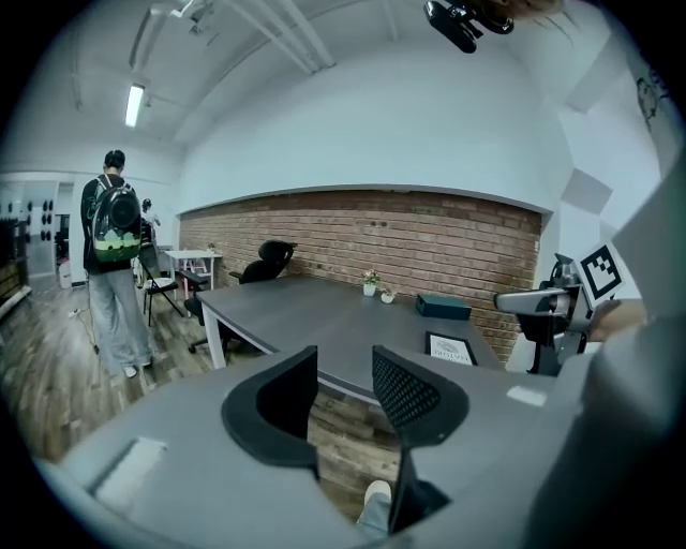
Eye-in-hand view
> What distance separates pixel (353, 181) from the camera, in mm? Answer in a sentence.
In camera coordinates, pixel (353, 181) has a depth of 928 millimetres.
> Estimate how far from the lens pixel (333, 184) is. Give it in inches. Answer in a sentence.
The distance between the lens and pixel (333, 184) is 38.5 inches.
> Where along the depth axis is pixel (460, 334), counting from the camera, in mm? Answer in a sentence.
Seen from the camera, pixel (460, 334) lies at a depth of 517 millimetres.
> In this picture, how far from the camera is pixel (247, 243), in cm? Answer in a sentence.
Pixel (247, 243) is at a depth of 154.1 centimetres.
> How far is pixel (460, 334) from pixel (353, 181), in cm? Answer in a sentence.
A straight line from pixel (460, 334) to pixel (353, 181) would be 97.4 centimetres long.
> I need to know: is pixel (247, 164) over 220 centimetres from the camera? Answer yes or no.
No
